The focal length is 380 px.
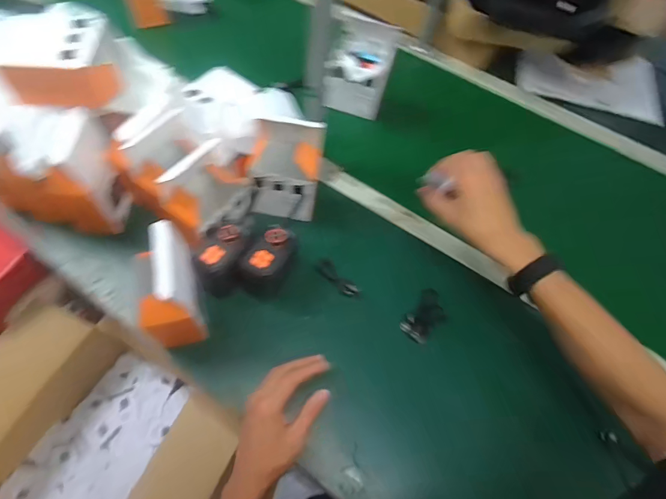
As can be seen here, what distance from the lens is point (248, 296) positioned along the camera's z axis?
569 mm

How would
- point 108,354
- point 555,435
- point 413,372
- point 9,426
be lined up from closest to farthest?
1. point 555,435
2. point 413,372
3. point 9,426
4. point 108,354

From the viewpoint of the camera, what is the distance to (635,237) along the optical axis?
2.763 feet

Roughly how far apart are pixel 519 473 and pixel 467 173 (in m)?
0.394

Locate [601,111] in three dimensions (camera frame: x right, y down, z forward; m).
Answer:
(0.546, -0.285, 0.821)

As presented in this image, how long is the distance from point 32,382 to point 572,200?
1383mm

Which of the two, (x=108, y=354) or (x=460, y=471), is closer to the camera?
(x=460, y=471)

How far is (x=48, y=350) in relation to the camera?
940 mm

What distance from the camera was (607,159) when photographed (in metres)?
0.800

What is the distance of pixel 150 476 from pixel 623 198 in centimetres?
123.3

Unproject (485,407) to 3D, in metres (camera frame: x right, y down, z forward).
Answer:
(0.209, 0.220, 0.543)

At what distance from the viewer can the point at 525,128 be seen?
2.792 ft

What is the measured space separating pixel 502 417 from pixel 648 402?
173mm

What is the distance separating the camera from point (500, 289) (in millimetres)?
571

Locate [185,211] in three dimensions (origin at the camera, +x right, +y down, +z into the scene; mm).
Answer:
(-202, -52, 497)

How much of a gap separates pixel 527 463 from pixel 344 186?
481 millimetres

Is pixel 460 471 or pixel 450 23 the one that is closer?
pixel 460 471

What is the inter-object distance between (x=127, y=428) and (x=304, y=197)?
2.934 ft

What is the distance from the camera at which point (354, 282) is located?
60.1 centimetres

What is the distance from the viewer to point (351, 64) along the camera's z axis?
685 mm

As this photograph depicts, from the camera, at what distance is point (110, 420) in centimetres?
100.6

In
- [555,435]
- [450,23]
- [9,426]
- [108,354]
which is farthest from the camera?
[108,354]

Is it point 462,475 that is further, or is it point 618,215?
point 618,215
